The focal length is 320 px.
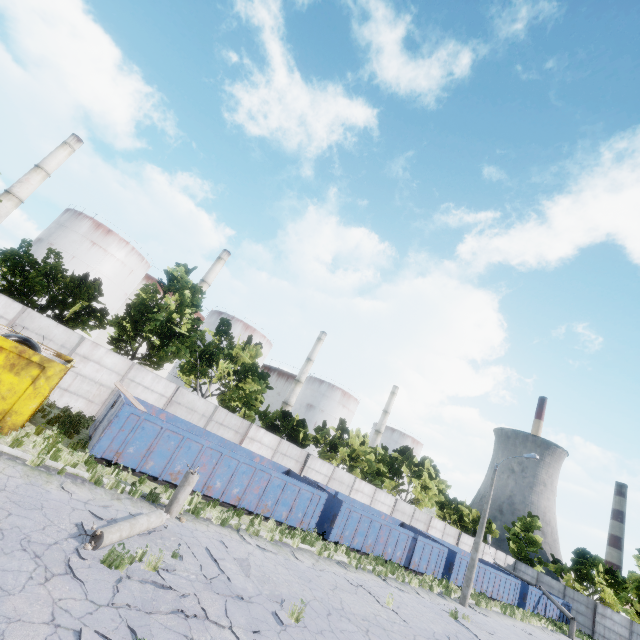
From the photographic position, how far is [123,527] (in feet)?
25.7

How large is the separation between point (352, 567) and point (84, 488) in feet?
41.6

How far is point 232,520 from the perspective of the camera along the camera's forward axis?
13.7 meters

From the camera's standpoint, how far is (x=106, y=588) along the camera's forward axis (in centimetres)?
616

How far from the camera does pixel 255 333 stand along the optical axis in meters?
55.1

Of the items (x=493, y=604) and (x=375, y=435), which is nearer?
(x=493, y=604)

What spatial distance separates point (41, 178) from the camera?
133 ft

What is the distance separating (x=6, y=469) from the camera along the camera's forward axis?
852 centimetres

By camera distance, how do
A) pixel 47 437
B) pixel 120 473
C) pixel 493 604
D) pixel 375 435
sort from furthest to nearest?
pixel 375 435, pixel 493 604, pixel 120 473, pixel 47 437

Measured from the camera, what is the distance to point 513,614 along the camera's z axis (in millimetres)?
24562

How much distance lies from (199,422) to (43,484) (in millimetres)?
12309

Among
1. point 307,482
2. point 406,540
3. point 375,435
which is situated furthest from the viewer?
point 375,435

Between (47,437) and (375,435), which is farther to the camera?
(375,435)

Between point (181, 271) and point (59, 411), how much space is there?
37.6 feet

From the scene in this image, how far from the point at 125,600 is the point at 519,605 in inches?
1542

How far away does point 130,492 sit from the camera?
1091 centimetres

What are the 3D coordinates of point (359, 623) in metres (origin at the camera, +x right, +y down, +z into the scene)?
(1.27, 9.73, 10.26)

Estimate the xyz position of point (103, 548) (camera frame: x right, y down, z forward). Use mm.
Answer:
(-4918, 5191, 7270)

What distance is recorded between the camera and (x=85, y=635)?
193 inches

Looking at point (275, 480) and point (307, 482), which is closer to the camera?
point (275, 480)

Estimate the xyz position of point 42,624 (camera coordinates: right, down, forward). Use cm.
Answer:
(-418, 458, 482)

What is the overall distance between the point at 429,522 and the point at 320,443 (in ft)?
46.2

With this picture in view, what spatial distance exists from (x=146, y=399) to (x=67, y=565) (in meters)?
14.1
